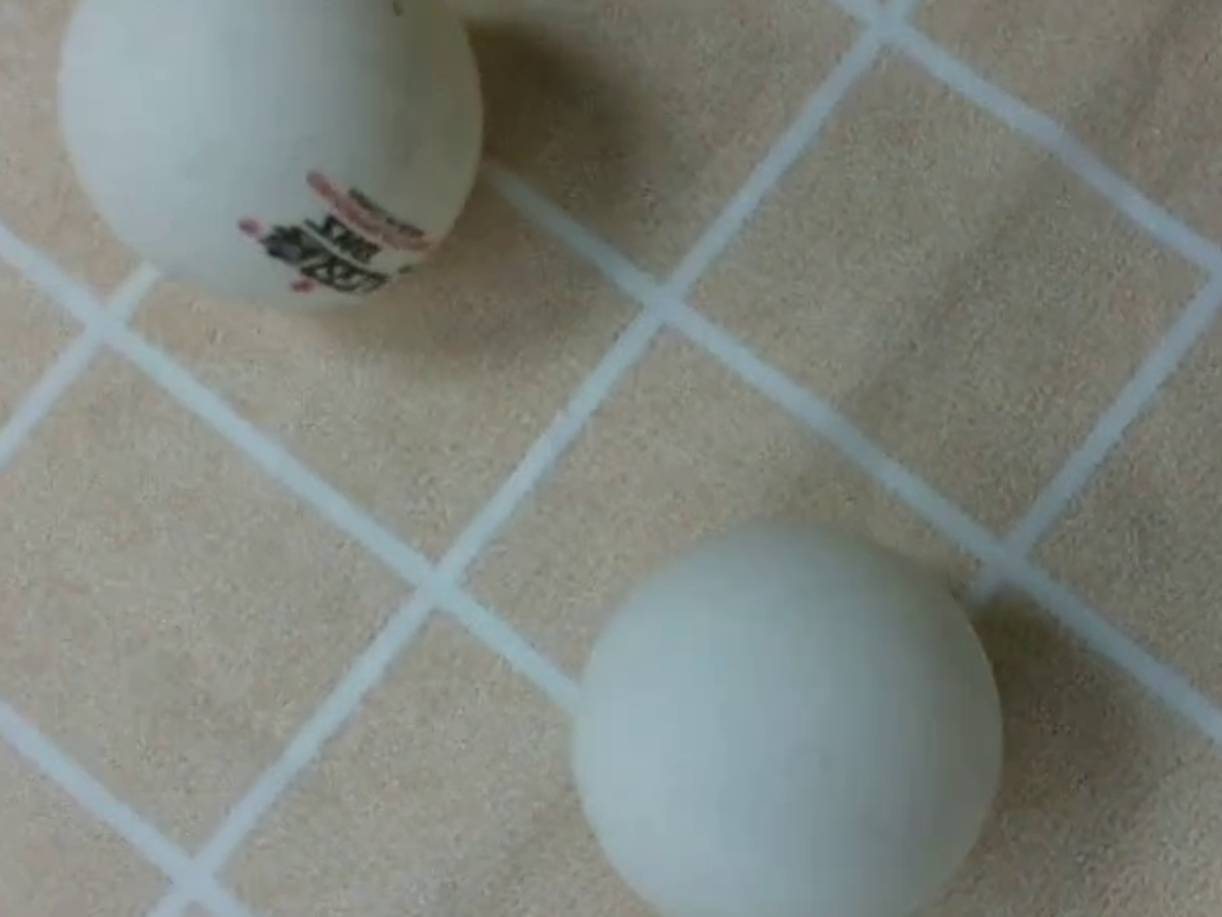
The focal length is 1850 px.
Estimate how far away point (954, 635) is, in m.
0.168
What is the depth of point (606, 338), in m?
0.203
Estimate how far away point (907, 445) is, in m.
0.199
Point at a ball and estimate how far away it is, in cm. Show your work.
Pixel: (784, 733)
Endpoints: (574, 735), (1001, 735)
Apparent size = 1001 - 574 = 427 px
True size ≈ 3.9 cm
Depth = focal length * true size / apparent size = 1850 * 3.9 / 427 = 16.9 cm
